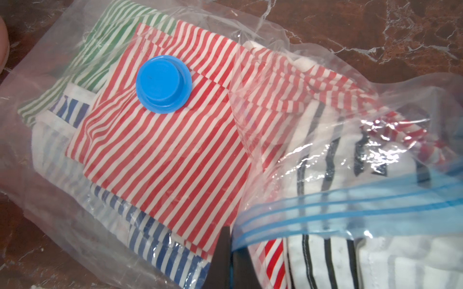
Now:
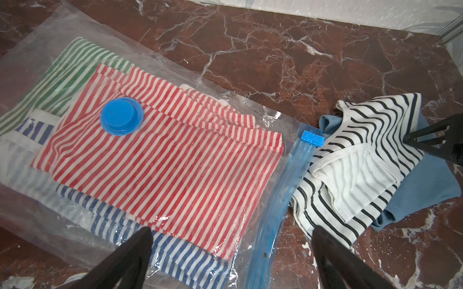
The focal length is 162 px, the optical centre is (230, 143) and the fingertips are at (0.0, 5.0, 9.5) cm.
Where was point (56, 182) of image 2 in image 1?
[88, 179]
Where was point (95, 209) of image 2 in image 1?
[133, 219]
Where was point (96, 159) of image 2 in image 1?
[134, 150]
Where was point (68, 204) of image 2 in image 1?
[103, 208]
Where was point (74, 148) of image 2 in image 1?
[108, 134]
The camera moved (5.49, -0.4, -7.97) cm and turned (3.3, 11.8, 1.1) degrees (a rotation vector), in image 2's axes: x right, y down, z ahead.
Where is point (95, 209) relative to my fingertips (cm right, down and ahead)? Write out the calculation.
Match in image 1: (133, 219)
Lens distortion: small
With the camera's turn undone = (133, 219) rotated by (-3.3, -11.8, -1.1) degrees = (78, 248)
Parallax in y = 248 - 209 = 39 px
Pixels from centre = 248 - 143 = 105 px
Depth = (focal length * move down - pixels from centre * move ahead) / parallax = (162 * (-0.4) - 105 * (-7.97)) / 39 = (-64.8 - (-836.85)) / 39 = 772.05 / 39 = 19.8 cm
Right of the camera ≈ -16.6 cm
Down from the camera ≈ 7.7 cm
From the fingertips = (right, down, depth) - fingertips = (-16.6, 7.7, 19.8) - (0.0, 5.0, 9.5) = (-16.6, 2.7, 10.3) cm
If I closed now, would that point be between the fingertips? no
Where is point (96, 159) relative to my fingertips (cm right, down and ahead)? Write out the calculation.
Match in image 1: (134, 150)
Lens distortion: small
With the camera's turn undone = (134, 150) rotated by (-3.3, -11.8, -1.1) degrees = (81, 164)
Parallax in x = 81 - 96 = -15 px
Pixels from centre = 81 - 230 = -149 px
Depth = (focal length * move right - pixels from centre * move ahead) / parallax = (162 * 5.49 - (-149) * (-7.97)) / (-15) = (889.38 - 1187.53) / (-15) = -298.15 / (-15) = 19.9 cm
Right of the camera = (x - centre x) * depth / focal length = (96 - 230) * 19.9 / 162 = -16.5 cm
Down from the camera = (y - centre y) * depth / focal length = (159 - 143) * 19.9 / 162 = 2.0 cm
From the fingertips = (right, down, depth) - fingertips = (-16.5, 2.0, 19.9) - (0.0, 5.0, 9.5) = (-16.5, -3.0, 10.4) cm
If I closed now, would that point be between the fingertips? no
